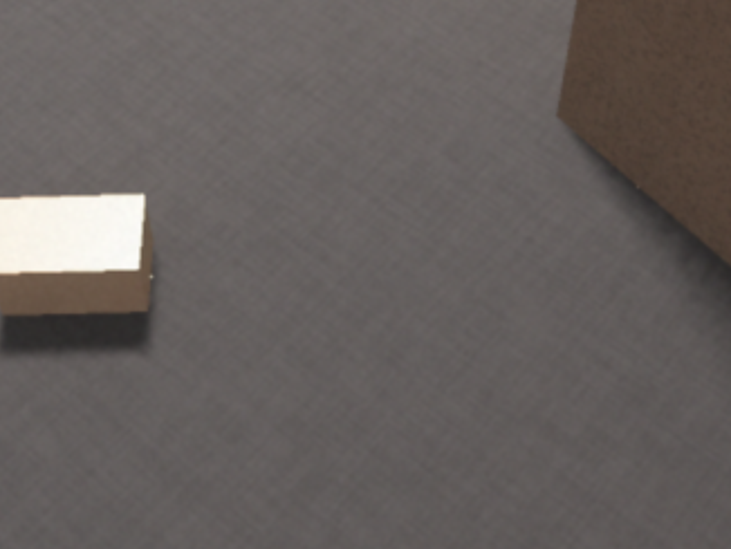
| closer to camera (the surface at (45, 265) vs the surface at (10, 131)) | The surface at (45, 265) |
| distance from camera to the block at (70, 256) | 39.4 centimeters |
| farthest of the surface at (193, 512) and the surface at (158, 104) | The surface at (158, 104) |
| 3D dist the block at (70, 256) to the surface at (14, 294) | 2.3 centimeters |
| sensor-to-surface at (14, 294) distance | 40.2 centimeters |
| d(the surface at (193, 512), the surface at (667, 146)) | 18.1 centimeters |
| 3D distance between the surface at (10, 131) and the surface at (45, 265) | 8.1 centimeters |
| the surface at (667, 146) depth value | 41.4 centimeters |
